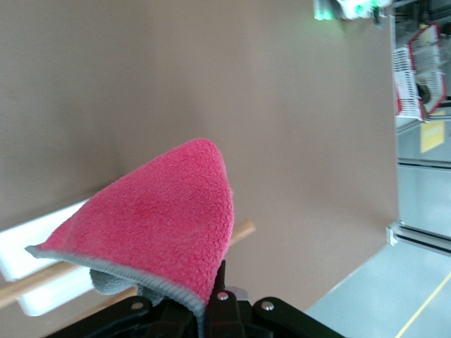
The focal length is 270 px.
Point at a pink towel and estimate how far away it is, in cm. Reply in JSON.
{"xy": [153, 232], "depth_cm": 13.5}
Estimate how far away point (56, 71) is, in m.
0.294
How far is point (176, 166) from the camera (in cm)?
17.2
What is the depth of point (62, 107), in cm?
30.0
